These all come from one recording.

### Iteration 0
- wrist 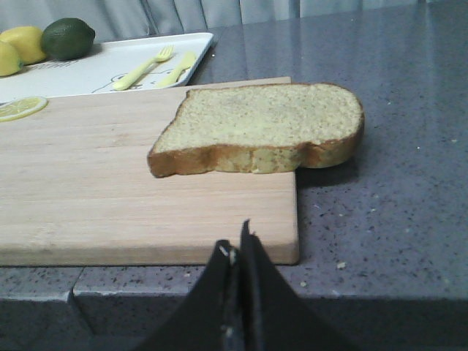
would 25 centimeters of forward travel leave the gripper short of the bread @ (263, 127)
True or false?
false


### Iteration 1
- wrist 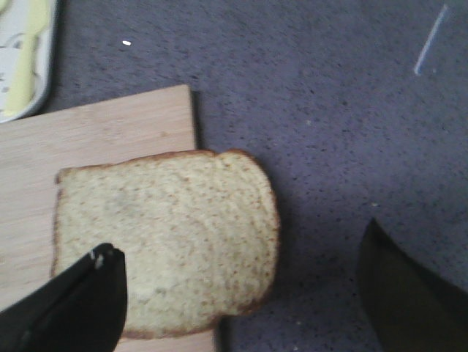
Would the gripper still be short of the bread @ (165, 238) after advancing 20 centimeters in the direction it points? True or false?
false

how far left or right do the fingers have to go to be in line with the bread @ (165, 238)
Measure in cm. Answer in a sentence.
The left/right gap between the gripper fingers and the bread @ (165, 238) measures 4.6 centimeters to the left.

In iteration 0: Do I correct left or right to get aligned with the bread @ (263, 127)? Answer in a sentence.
For alignment with the bread @ (263, 127), the direction of travel is right.


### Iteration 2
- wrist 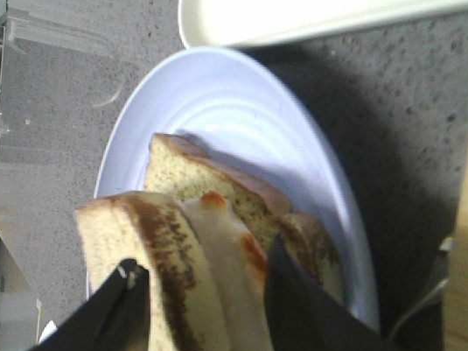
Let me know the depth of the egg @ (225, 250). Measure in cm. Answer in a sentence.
Looking through the camera, the egg @ (225, 250) is about 15.4 centimeters away.

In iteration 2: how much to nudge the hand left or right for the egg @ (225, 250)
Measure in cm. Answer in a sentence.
The left/right displacement of the egg @ (225, 250) relative to the tool tip is 0.8 centimeters to the right.

